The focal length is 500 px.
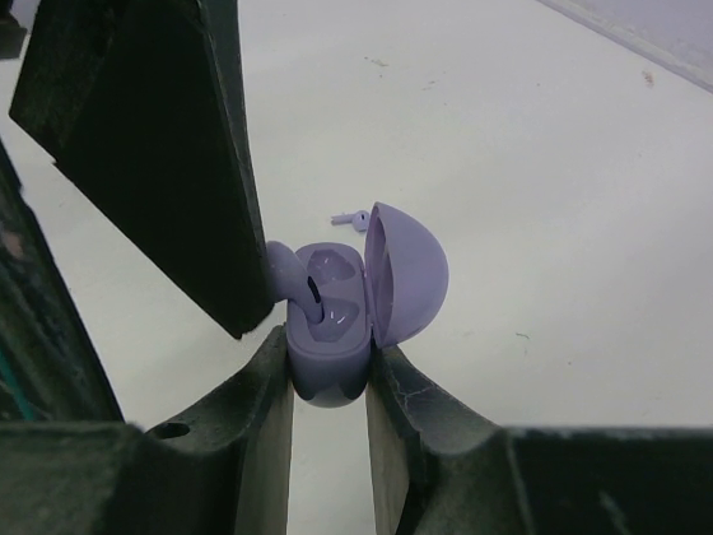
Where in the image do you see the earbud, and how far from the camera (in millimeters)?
(292, 275), 119 millimeters

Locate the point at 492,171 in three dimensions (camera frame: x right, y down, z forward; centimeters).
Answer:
(12.0, -8.5, 44.7)

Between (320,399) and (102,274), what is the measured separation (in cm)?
30.3

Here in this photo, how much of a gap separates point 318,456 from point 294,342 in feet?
0.649

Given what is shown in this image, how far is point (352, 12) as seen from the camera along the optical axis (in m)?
0.619

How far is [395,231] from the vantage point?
124mm

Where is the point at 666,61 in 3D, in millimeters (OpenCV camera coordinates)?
(344, -228, 564)

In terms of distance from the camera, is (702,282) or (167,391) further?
(702,282)

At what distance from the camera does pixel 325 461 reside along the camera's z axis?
0.933 ft

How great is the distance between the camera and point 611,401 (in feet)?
1.038

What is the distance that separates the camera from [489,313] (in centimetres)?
35.4

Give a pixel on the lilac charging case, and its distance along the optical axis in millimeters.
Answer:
(331, 305), 121 millimeters

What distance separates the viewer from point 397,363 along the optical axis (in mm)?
111

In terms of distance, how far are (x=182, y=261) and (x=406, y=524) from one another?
74 millimetres

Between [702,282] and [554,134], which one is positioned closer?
[702,282]

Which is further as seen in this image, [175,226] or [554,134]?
[554,134]

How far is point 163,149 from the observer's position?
3.95 inches

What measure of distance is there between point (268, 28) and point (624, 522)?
640 mm

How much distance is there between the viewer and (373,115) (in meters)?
0.490
